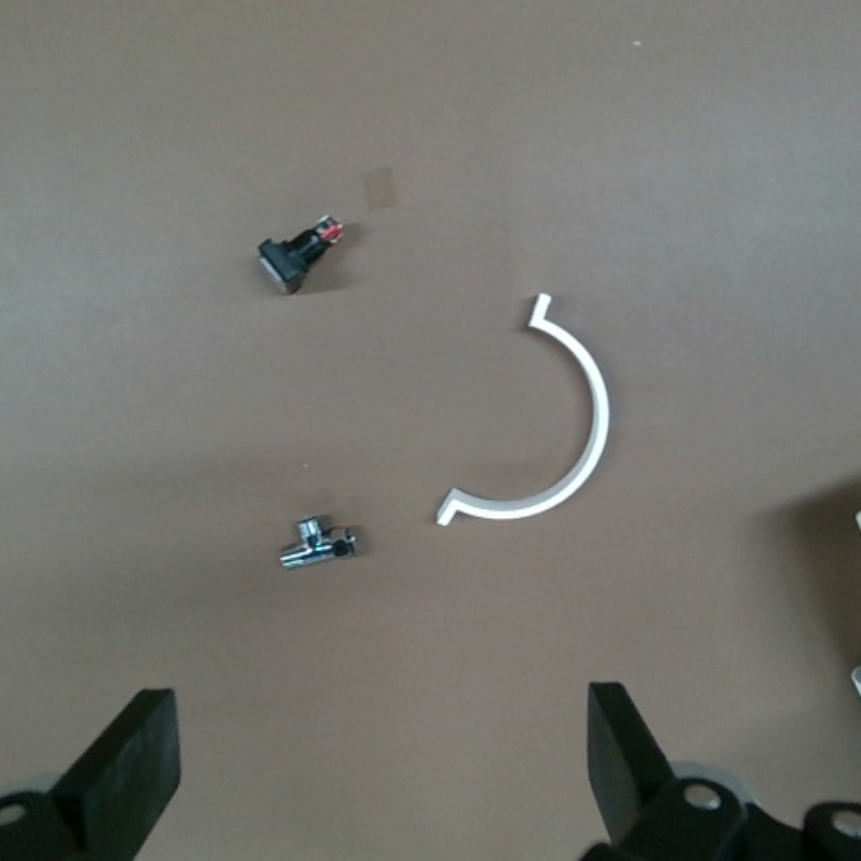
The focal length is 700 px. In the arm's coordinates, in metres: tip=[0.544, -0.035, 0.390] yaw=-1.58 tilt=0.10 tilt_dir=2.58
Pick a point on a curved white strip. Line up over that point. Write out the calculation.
Curved white strip: pixel (458, 503)
Where the gripper would land: (443, 433)
Offset right in the image ~ 0.011 m
Offset up in the image ~ -0.054 m
Image right, in the arm's axes = (cos(yaw), sin(yaw)) = (cos(-1.58), sin(-1.58)) = (-0.009, -1.000)
Image up, in the arm's axes = (-sin(yaw), cos(yaw)) = (1.000, -0.009)
Move = offset right * image right + offset up * image up = 0.011 * (-0.009, -1.000) + (-0.054) * (1.000, -0.009) = (-0.054, -0.011) m
Goal = tip + move = (0.544, -0.035) + (-0.054, -0.011) = (0.490, -0.046) m
Distance to move = sqrt((-0.054)**2 + (-0.011)**2) = 0.055 m
Lined up before the move (within 0.02 m)? 0.055 >= 0.02, so no
